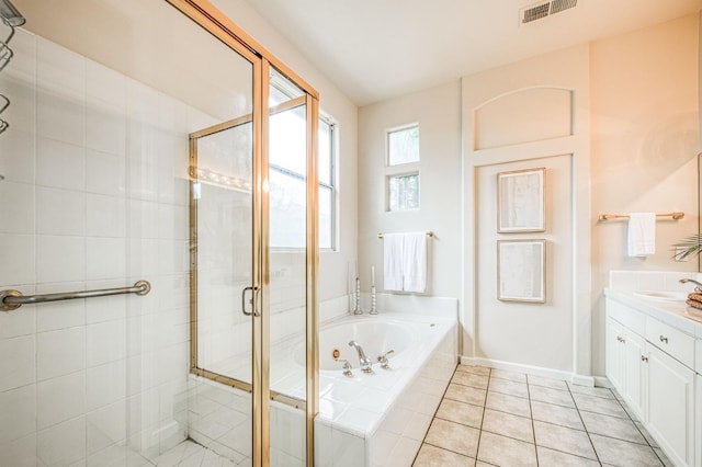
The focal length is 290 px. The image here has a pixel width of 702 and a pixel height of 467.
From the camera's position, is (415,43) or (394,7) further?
(415,43)

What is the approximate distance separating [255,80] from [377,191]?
2.18 metres

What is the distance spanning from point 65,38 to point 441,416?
9.23 ft

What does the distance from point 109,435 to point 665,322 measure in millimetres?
2714

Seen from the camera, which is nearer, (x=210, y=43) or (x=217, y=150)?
(x=210, y=43)

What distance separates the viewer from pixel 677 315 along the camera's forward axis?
141 centimetres

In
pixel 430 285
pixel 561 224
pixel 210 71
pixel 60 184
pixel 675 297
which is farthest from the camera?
pixel 430 285

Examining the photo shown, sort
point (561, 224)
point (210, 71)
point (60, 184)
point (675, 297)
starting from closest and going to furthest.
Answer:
point (60, 184) → point (210, 71) → point (675, 297) → point (561, 224)

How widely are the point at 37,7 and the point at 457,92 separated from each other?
296 centimetres

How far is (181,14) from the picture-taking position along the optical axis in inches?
41.0

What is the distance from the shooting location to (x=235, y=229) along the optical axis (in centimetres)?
155

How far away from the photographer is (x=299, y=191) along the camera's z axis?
61.4 inches

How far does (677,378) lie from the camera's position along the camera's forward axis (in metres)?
1.39

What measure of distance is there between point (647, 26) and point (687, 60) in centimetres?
39

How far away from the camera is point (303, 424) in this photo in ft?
4.40

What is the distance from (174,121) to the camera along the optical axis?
1.53m

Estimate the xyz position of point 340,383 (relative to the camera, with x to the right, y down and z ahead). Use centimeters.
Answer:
(-6, 83, 161)

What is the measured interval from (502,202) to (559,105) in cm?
93

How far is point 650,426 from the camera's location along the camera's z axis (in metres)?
1.59

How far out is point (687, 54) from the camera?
218 cm

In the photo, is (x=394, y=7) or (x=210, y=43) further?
(x=394, y=7)

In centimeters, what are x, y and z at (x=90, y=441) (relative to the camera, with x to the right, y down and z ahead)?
(-109, 87, 122)

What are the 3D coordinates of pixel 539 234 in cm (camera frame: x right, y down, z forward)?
(166, 0, 258)
